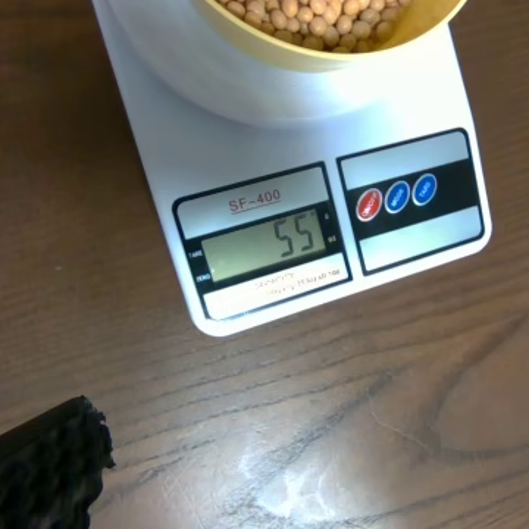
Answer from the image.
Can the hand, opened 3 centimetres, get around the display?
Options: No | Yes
Yes
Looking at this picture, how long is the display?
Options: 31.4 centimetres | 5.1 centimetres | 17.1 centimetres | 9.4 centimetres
5.1 centimetres
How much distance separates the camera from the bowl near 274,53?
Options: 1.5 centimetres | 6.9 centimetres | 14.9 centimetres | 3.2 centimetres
14.9 centimetres
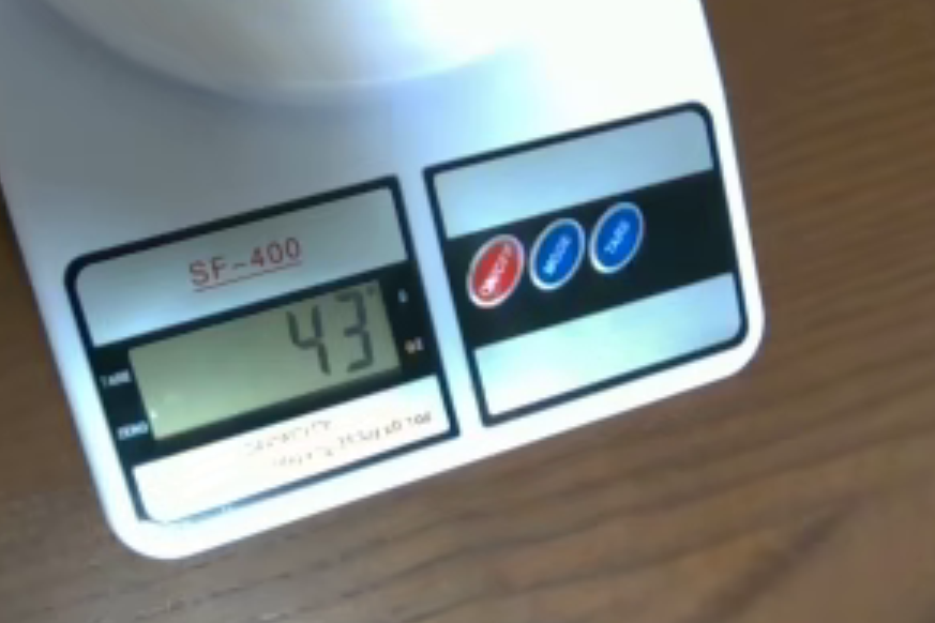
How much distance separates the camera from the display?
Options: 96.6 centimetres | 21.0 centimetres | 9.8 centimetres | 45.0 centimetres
21.0 centimetres
